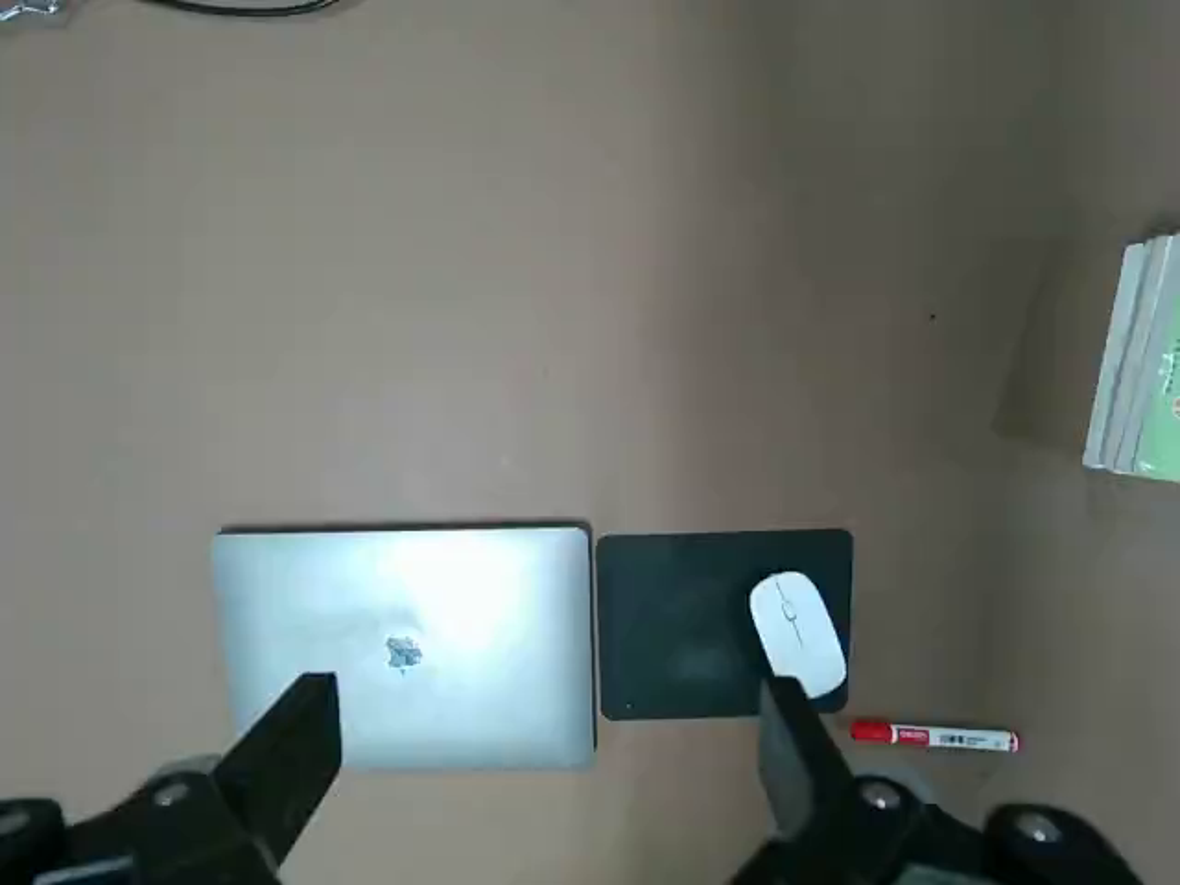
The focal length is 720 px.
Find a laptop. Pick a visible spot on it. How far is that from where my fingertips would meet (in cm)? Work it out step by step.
Where the fingertips would meet: pixel (555, 684), depth ≈ 15.6 cm
Laptop: pixel (452, 635), depth ≈ 58.7 cm
Forward = object depth − fingertip depth = 58.7 − 15.6 = 43.1 cm
Right of the fingertips ≈ -10.7 cm
Down from the fingertips ≈ 9.9 cm
Distance = √(forward² + right² + down²) = √(43.1² + (-10.7)² + 9.9²) = 45.5 cm
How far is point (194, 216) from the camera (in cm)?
53.7
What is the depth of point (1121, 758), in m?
0.615
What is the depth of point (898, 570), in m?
0.586
